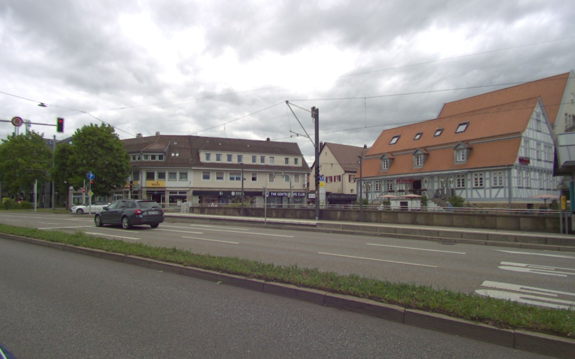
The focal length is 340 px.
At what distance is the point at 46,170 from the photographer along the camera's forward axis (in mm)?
55807

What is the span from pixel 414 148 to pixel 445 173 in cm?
685

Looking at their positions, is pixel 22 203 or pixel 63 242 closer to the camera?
pixel 63 242

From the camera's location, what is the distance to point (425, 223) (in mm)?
19369

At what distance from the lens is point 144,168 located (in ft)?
161

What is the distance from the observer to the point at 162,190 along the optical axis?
50322 millimetres

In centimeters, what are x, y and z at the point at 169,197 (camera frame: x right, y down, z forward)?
(-1814, 261, 5042)

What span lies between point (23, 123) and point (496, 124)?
132ft

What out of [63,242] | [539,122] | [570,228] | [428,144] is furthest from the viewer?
[428,144]

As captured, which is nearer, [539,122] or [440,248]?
[440,248]

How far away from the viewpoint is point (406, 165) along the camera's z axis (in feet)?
131

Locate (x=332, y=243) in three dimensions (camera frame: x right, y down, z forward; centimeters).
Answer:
(164, 229, 1239)

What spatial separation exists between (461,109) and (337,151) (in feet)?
76.8

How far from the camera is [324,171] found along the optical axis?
6877 cm

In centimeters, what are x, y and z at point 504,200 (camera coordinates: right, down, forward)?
(1917, 178, 3089)

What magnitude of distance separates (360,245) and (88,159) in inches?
1571

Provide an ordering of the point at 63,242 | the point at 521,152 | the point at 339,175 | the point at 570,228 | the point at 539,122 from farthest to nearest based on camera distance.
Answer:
the point at 339,175 → the point at 539,122 → the point at 521,152 → the point at 570,228 → the point at 63,242

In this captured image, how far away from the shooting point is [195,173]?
51485 millimetres

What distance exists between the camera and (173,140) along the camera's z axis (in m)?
55.7

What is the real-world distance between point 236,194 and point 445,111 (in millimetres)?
35929

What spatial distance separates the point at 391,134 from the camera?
4739 centimetres

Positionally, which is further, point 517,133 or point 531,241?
point 517,133

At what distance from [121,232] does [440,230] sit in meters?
16.1
